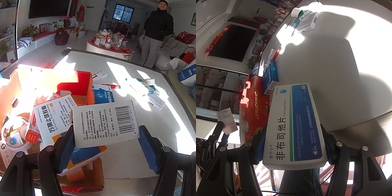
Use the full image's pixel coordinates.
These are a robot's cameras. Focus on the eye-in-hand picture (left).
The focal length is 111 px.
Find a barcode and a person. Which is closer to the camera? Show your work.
Barcode: pixel (125, 119), depth ≈ 10.3 cm
Person: pixel (156, 32), depth ≈ 145.6 cm
Compare the depths: 10.3 < 145.6
Closer: barcode
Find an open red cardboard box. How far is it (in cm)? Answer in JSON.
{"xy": [19, 88], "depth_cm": 27.6}
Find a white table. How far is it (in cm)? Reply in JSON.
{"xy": [172, 121], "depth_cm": 37.5}
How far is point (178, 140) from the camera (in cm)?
30.7
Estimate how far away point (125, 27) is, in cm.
493.5
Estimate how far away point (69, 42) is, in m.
2.513
